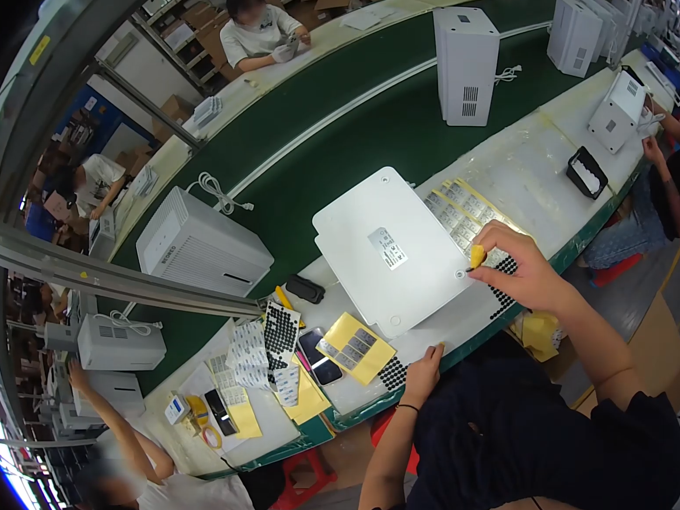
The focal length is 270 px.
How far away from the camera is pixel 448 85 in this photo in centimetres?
59.2

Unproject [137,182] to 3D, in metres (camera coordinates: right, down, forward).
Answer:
(-1.164, -0.417, 1.172)

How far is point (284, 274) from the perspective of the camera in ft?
2.41

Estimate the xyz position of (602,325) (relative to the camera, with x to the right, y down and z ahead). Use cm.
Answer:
(32.4, 8.6, 20.6)

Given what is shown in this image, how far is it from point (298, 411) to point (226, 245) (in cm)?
48.1

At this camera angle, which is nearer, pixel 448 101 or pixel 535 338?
pixel 448 101

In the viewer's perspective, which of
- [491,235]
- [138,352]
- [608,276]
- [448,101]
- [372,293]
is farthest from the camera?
[608,276]

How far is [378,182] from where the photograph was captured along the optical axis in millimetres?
351

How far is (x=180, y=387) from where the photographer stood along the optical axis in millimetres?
767

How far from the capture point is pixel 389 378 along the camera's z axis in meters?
0.60

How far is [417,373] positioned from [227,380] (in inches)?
22.48

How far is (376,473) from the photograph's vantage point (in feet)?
1.08

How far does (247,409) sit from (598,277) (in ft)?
5.68

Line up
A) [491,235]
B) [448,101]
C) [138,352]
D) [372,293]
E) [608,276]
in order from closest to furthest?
[491,235], [372,293], [448,101], [138,352], [608,276]

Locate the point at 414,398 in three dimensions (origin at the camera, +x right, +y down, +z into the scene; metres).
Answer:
(0.149, 0.296, 0.484)

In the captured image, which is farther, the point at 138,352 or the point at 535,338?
the point at 535,338

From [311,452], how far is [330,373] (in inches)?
39.65

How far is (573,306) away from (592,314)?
0.144 feet

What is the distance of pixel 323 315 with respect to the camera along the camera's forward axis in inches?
26.96

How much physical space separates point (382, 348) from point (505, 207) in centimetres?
49.5

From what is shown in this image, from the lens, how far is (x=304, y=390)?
2.126 ft

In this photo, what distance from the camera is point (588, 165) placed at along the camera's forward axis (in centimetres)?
53.4

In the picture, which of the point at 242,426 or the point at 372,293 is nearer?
the point at 372,293
